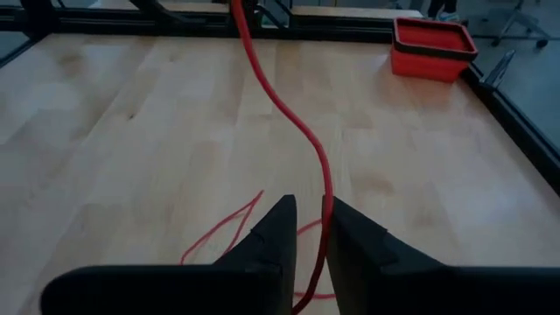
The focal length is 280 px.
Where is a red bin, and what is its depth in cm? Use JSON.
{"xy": [434, 51], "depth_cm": 40.0}
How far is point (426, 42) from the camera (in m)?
0.47
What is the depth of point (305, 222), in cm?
25.7
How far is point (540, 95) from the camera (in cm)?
179.4
